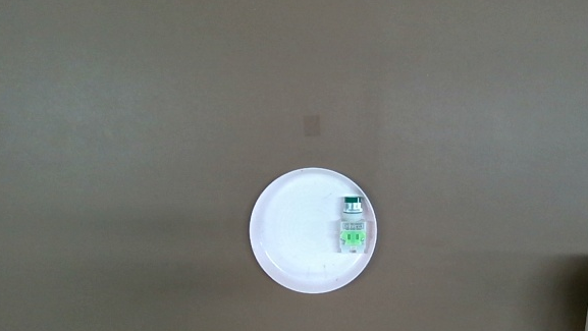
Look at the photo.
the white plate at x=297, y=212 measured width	18.6 cm
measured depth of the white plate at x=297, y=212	58.5 cm
